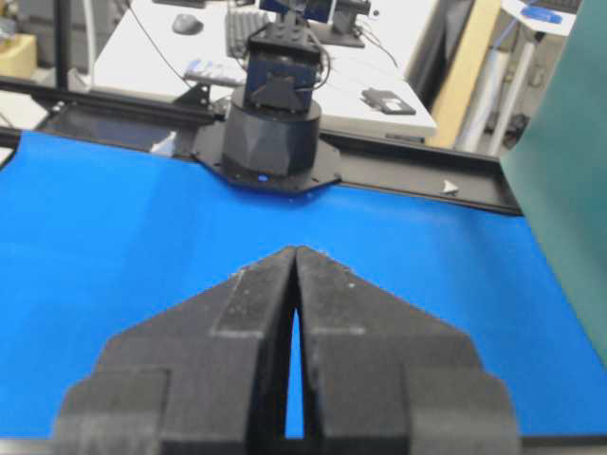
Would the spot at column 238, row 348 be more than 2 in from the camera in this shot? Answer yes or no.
Yes.
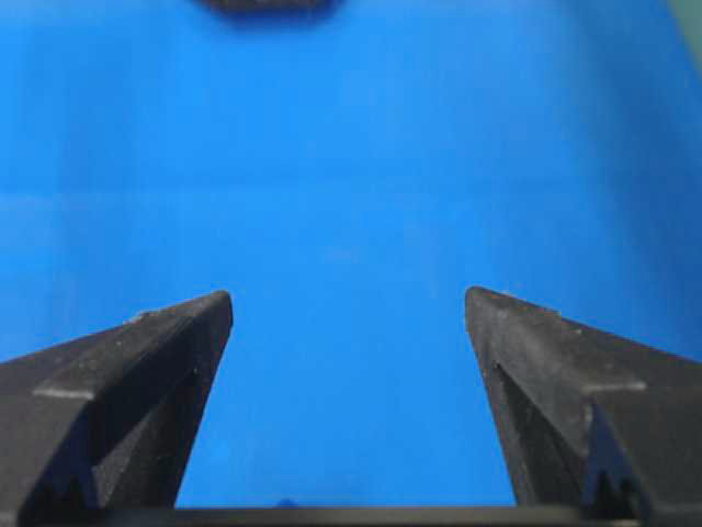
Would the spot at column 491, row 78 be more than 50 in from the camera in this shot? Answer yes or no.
No.
